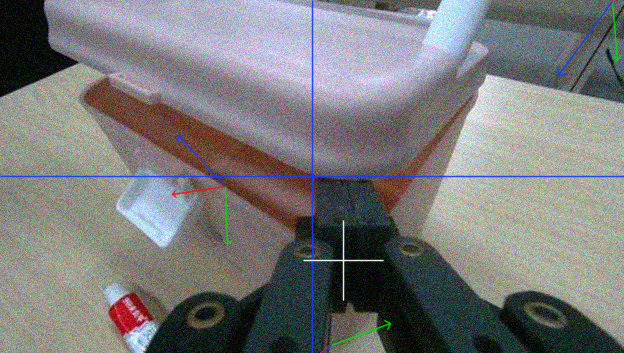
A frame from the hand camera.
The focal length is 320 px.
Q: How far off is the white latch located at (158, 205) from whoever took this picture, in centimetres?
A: 17.1 centimetres
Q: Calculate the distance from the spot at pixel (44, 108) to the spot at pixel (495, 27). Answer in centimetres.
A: 247.4 centimetres
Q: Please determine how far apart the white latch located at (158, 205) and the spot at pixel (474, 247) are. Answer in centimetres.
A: 23.5 centimetres
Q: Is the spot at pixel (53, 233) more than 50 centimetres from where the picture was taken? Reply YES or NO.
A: NO
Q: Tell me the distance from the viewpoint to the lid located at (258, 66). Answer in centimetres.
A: 8.5 centimetres
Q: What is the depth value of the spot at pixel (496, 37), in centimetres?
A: 200.5 centimetres
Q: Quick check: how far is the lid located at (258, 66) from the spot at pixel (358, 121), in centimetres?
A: 3.1 centimetres
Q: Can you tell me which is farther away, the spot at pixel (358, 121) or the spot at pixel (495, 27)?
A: the spot at pixel (495, 27)
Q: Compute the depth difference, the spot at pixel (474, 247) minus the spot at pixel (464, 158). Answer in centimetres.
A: -7.3 centimetres
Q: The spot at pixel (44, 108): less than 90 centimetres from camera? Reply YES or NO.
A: YES
